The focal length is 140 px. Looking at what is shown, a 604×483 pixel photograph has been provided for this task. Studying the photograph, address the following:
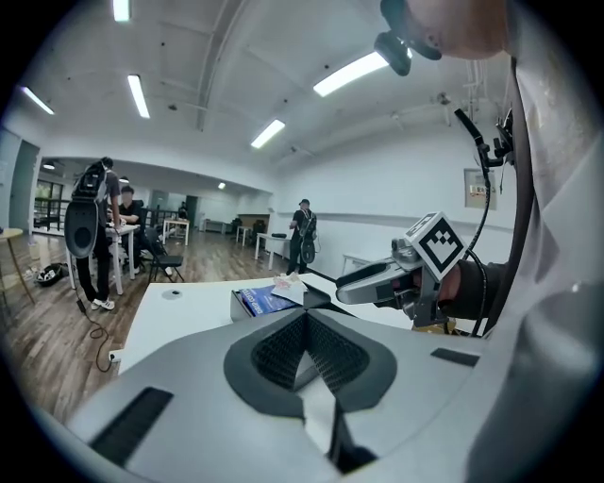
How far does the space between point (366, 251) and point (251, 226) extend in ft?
15.260

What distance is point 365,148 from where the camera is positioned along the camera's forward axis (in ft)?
7.869

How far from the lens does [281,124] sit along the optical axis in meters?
2.066

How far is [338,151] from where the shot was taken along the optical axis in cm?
288.1

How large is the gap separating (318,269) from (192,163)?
4259 mm

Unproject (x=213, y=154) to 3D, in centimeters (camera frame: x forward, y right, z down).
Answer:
(323.1, -251.5, -237.4)

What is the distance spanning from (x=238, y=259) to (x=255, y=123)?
3342 mm

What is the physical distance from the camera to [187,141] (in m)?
2.690

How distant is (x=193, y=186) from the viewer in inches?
174.54

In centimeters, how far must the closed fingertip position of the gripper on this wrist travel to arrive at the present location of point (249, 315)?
19.7

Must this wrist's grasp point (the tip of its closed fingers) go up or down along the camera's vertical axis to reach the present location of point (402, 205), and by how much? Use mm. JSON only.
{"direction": "up", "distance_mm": 596}

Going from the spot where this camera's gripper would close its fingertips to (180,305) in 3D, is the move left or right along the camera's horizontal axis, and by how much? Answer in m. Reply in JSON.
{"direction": "left", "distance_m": 0.361}

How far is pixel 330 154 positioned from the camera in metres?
3.031

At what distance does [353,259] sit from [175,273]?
2827 mm

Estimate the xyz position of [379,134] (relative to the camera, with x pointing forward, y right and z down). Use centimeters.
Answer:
(216.0, 143.5, -199.9)

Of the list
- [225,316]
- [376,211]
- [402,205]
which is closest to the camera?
[225,316]

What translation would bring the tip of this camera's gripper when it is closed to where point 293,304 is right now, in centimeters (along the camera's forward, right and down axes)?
(22.1, -3.3, 10.6)

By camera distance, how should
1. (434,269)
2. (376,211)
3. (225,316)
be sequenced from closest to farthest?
(434,269)
(225,316)
(376,211)

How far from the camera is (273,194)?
462.2 centimetres

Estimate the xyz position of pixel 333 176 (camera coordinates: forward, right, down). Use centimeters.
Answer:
(297.4, 64.9, -138.6)

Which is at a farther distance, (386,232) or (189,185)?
(189,185)

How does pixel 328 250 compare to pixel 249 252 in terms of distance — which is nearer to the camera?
pixel 328 250

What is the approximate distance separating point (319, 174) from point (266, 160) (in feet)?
6.914

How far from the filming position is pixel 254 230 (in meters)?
4.935

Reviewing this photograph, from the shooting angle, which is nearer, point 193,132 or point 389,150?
point 389,150

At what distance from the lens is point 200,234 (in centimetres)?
579.6

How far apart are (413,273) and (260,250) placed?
5.051 metres
